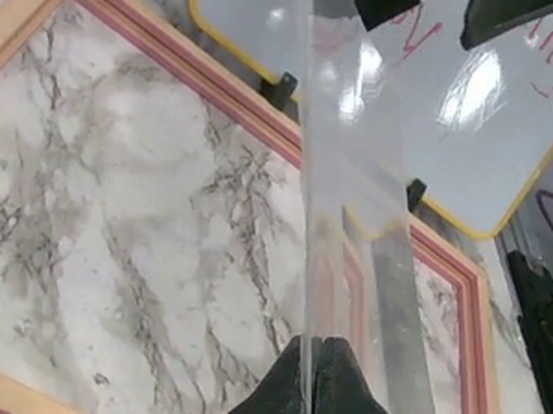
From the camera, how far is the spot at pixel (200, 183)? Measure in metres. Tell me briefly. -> In camera coordinates, the spot at pixel (200, 183) has a depth of 0.506m.
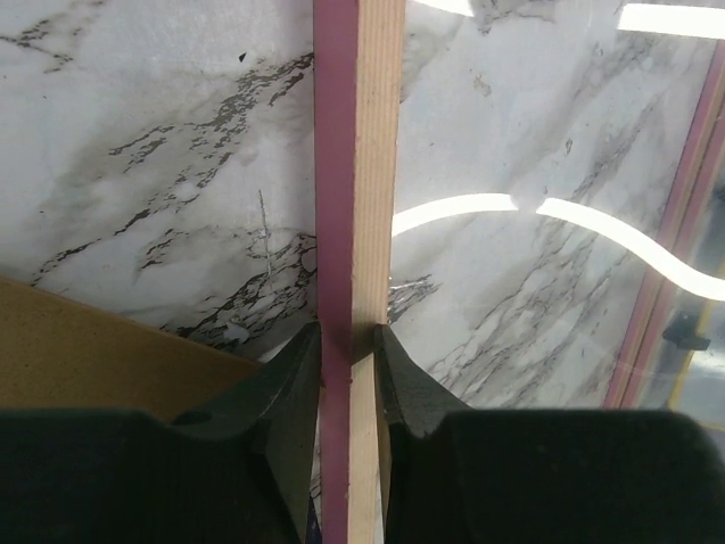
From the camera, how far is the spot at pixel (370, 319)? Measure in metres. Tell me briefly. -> In camera coordinates, the spot at pixel (370, 319) has a depth of 0.146m.
